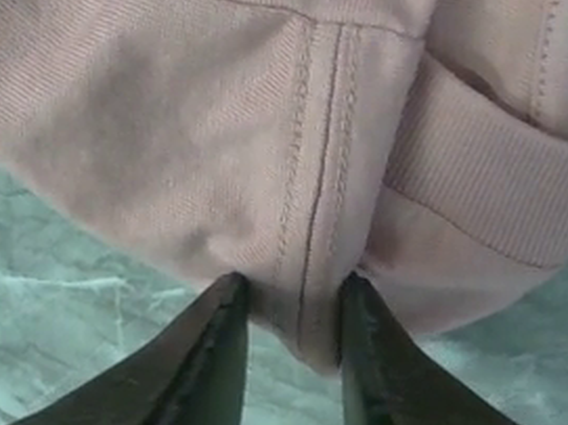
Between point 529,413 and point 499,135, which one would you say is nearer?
point 499,135

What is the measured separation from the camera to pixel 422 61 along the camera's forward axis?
0.134 metres

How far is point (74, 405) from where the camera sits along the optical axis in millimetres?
90

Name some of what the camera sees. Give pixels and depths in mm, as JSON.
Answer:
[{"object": "shirt", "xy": [325, 262], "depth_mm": 143}]

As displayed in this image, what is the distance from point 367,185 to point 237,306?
3.0 centimetres

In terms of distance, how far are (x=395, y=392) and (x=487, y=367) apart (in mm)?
82

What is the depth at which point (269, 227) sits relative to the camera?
5.67 inches

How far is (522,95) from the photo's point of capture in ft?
0.435

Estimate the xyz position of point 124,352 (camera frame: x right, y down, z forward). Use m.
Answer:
(-0.037, 0.033, 0.196)

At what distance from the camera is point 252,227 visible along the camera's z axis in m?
0.146

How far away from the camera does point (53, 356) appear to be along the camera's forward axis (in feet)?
0.668

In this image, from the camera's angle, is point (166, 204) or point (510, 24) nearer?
point (510, 24)

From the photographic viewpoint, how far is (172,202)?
0.150 metres

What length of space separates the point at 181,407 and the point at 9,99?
0.247 feet

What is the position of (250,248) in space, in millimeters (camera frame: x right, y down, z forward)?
(-6, 6, 147)

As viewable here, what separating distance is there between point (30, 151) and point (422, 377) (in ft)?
0.283

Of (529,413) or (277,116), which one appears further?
(529,413)

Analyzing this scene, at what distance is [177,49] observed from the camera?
136 millimetres
